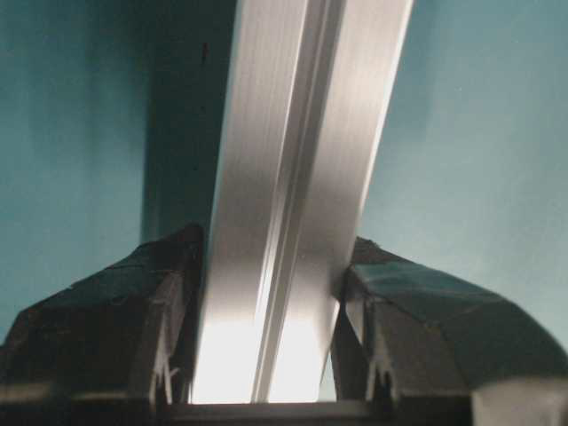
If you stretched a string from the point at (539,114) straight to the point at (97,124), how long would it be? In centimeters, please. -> Roughly 13.7 cm
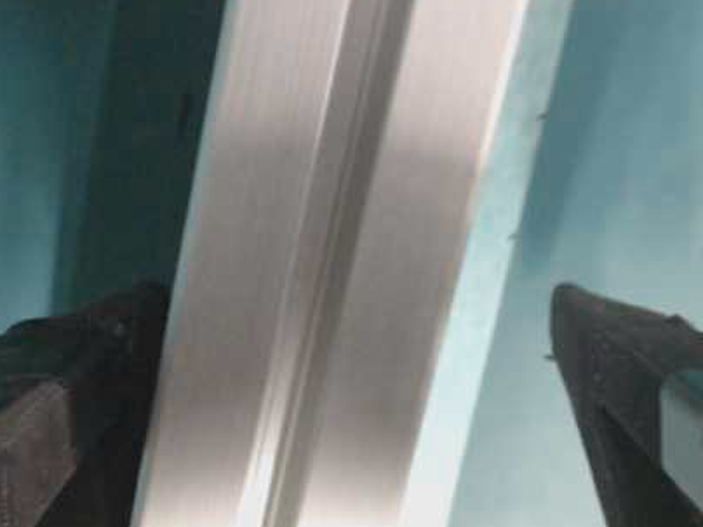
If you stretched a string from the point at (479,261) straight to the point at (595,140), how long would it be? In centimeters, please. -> Roughly 2.7 cm
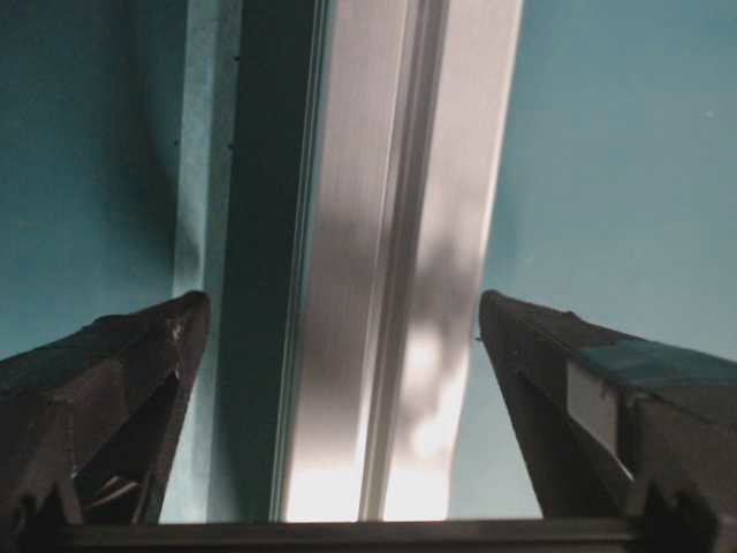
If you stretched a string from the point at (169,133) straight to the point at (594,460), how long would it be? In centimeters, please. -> Roughly 11.4 cm
